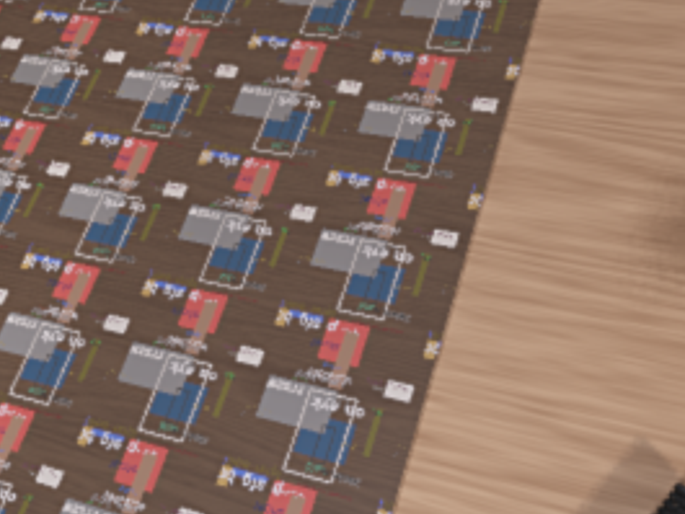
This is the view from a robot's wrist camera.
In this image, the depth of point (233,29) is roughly 1.375 meters.
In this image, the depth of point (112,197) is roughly 1.314 meters.
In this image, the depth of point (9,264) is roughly 1.323 meters.
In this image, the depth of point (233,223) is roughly 1.227 meters.
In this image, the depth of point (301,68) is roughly 1.302 meters.
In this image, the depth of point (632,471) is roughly 0.276 meters.
